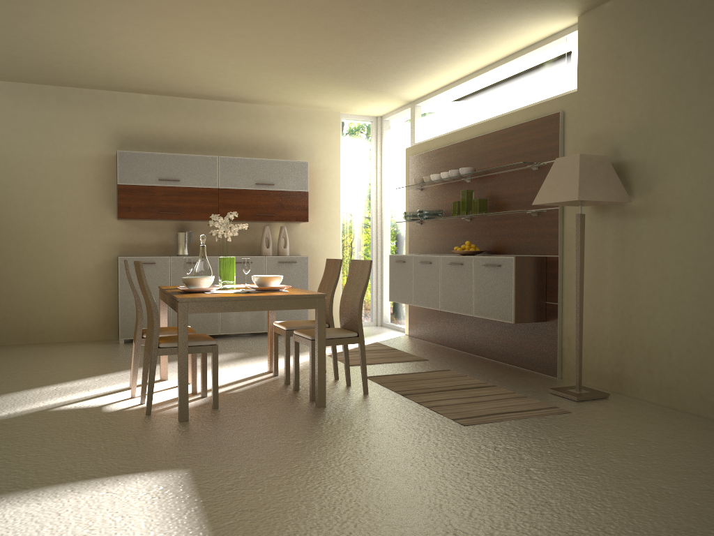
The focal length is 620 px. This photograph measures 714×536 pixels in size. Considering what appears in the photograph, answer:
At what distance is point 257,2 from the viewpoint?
187 inches

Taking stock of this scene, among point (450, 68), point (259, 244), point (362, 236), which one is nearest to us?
point (450, 68)

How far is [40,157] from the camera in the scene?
7.13m

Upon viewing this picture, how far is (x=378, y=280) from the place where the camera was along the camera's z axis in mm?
8876

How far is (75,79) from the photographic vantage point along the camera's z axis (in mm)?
6893

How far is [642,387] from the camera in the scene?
4.49 m

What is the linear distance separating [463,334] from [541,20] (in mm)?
3168

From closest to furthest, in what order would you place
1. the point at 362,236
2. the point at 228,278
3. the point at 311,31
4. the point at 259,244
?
the point at 228,278 → the point at 311,31 → the point at 259,244 → the point at 362,236

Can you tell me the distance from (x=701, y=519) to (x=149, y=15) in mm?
5026

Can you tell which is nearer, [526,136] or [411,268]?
[526,136]

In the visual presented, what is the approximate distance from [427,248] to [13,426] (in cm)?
475

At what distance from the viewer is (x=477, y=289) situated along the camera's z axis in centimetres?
575

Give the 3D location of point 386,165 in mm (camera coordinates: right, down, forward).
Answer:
(418, -1452, 8729)

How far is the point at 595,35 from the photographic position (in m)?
4.87

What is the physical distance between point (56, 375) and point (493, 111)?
4853 mm

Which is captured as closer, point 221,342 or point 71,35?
point 71,35

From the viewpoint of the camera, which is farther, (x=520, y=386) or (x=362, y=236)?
(x=362, y=236)

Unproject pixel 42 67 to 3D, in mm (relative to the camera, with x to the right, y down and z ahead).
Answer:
(-3275, -2090, 6447)

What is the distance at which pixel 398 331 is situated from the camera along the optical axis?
8.28 metres

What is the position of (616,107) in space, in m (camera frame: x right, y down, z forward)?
(1.97, -1.22, 4.68)

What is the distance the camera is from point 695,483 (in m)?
2.90

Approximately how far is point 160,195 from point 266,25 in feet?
9.41

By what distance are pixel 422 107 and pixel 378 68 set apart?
1.38 metres
